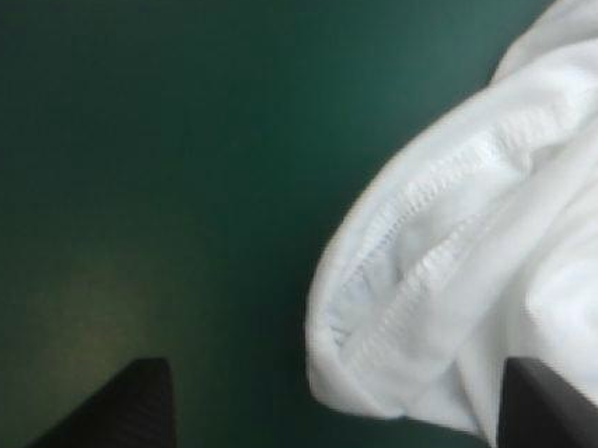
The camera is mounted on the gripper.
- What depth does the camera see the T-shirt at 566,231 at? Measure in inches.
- approx. 6.2 in
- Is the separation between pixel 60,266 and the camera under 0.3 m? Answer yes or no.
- yes
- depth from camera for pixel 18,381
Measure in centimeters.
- approx. 18.9 cm
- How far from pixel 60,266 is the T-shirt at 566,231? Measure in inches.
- approx. 5.0 in
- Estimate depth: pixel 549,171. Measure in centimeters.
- approx. 15.8 cm
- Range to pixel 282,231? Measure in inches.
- approx. 7.0 in
